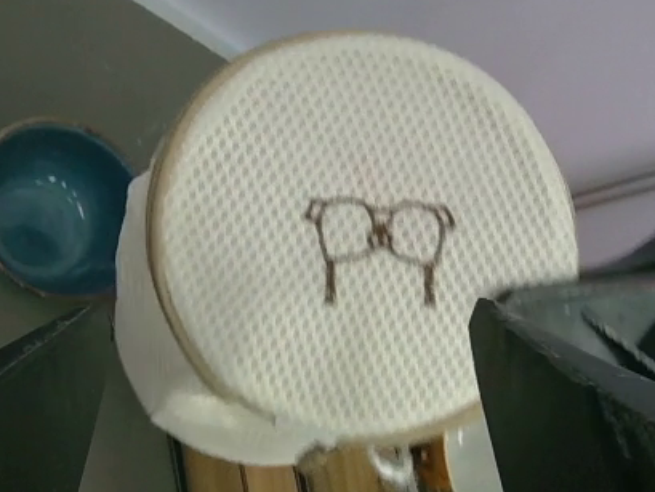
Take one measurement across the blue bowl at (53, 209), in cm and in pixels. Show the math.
True size ≈ 13.0 cm
Edge pixels: (32, 290), (62, 124)
Apparent size = √((62 - 32)² + (290 - 124)²) = 169 px
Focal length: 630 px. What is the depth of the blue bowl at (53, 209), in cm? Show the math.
Distance from the camera = focal length × true size / apparent size = 630 × 13.0 / 169 = 48.5 cm
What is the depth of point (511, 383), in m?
0.121
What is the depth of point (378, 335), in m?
0.228
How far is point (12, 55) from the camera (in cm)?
53.7
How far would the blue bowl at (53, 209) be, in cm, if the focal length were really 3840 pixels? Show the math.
Distance from the camera = focal length × true size / apparent size = 3840 × 13.0 / 169 = 295.4 cm
